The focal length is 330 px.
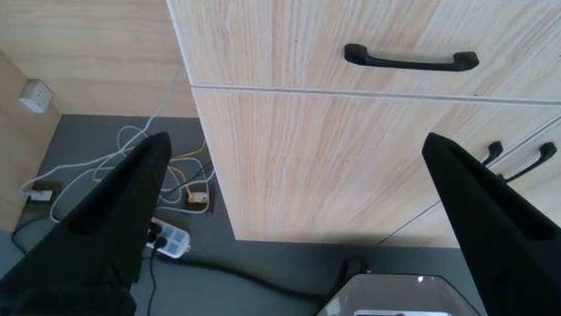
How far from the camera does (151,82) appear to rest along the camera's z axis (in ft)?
3.299

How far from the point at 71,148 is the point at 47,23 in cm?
41.5

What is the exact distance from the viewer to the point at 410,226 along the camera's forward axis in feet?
2.653

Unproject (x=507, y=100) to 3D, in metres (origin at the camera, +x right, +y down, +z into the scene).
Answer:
(0.256, -0.065, 0.375)

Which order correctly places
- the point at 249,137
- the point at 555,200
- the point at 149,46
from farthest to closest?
the point at 149,46 → the point at 555,200 → the point at 249,137

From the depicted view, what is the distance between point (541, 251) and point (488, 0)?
0.258 meters

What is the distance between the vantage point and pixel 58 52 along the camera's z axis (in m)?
0.901

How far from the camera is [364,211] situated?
71.4cm

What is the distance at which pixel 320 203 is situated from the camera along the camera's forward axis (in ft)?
2.203

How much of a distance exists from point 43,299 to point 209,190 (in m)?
1.006

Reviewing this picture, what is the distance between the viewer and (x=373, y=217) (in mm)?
749

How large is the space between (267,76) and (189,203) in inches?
30.39

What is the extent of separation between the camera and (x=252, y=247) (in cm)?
98.3

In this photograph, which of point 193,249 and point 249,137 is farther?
point 193,249

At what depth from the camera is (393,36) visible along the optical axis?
29.4 centimetres

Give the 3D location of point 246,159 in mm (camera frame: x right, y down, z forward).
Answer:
(-52, 3, 505)

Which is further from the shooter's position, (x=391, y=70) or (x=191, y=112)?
(x=191, y=112)
